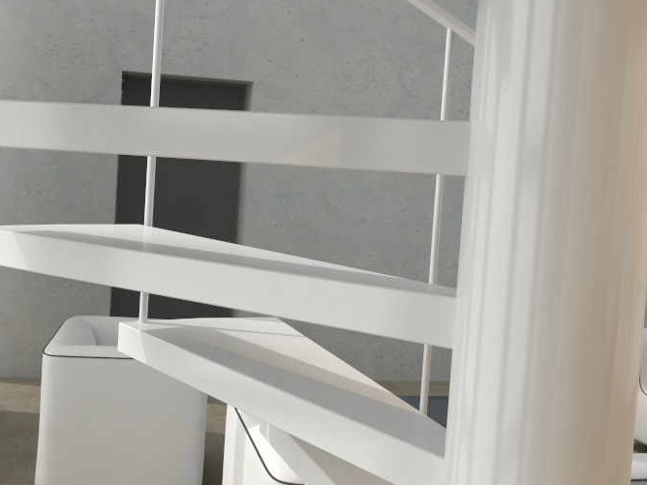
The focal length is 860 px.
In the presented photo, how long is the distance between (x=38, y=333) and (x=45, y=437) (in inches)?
89.0

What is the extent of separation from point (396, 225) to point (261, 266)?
5156 mm

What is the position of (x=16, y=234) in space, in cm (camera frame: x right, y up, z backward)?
(-51, 1, -140)

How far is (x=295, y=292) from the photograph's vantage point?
1111 mm

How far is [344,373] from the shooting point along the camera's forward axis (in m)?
1.44

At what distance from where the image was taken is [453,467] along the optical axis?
37.5 inches

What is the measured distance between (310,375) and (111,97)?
4.66 m

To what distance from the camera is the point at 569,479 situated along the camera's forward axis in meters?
0.88

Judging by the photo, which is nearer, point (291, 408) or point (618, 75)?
point (618, 75)

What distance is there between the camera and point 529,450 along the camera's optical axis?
884 millimetres

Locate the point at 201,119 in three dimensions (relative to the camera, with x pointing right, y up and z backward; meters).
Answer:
(-0.14, 0.15, -1.01)

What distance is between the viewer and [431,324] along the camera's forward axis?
3.32ft

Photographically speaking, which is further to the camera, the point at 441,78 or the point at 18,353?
the point at 441,78

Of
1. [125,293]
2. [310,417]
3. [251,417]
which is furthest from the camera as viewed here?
[125,293]

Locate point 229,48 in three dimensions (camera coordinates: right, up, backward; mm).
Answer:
(-650, 1333, -5850)

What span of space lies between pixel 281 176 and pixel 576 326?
522cm

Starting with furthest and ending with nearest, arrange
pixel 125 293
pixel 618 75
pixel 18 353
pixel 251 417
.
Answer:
pixel 125 293 > pixel 18 353 > pixel 251 417 > pixel 618 75

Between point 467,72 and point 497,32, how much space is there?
5569 millimetres

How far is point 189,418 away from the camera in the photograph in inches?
145

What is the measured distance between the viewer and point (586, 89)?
85 cm

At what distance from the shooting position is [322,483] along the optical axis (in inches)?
60.9

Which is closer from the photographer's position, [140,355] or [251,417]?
[140,355]

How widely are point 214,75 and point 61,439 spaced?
119 inches
